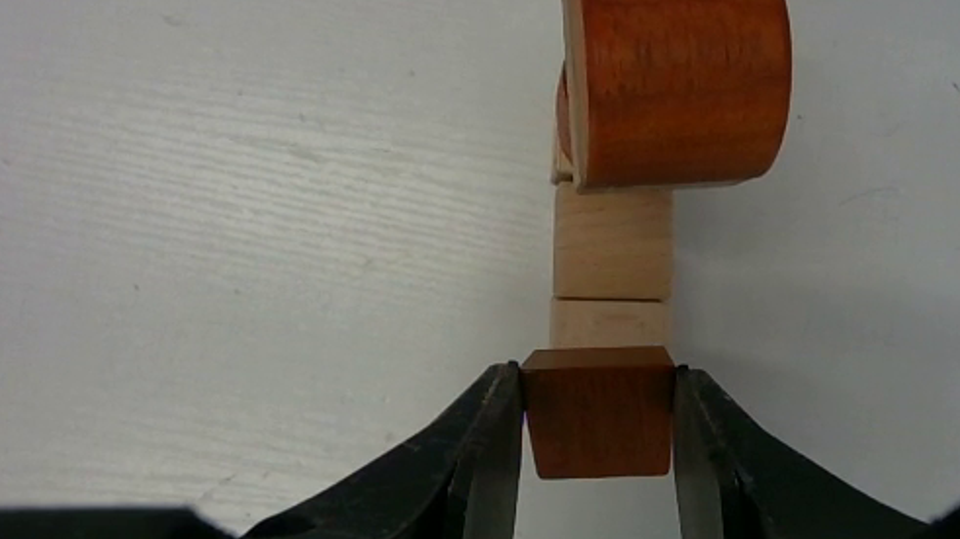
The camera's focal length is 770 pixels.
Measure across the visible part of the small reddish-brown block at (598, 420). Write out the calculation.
Actual size ~ 2.8 cm
Edges: (598, 348), (598, 477)
Size in the image = 477 - 348 = 129 px
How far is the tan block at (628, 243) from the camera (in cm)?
18.7
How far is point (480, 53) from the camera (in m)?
0.224
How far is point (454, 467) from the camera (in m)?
0.092
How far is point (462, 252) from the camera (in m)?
0.224
